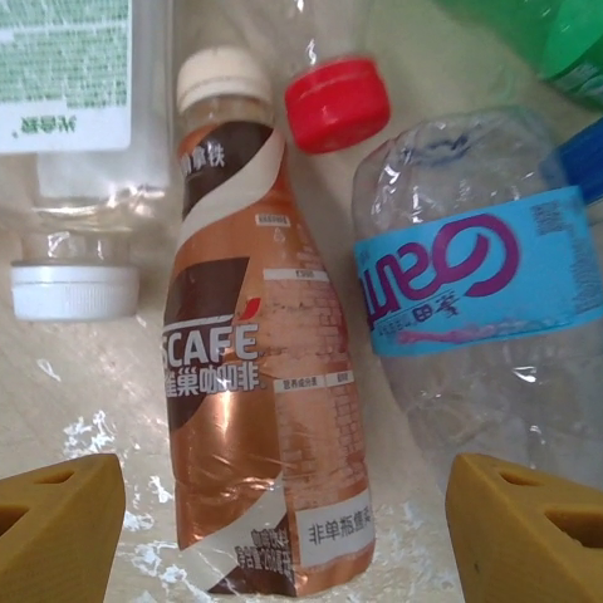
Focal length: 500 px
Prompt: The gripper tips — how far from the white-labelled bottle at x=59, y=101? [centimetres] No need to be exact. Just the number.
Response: 13

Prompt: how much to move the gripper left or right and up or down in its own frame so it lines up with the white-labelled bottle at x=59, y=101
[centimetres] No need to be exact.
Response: left: 7, then up: 6

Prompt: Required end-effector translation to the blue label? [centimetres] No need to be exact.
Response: right: 5, then up: 1, then forward: 5

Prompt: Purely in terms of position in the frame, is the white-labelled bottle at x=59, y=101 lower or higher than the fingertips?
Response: higher

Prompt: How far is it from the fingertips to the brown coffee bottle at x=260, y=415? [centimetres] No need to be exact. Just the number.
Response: 4

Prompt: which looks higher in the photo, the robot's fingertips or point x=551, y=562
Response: the robot's fingertips

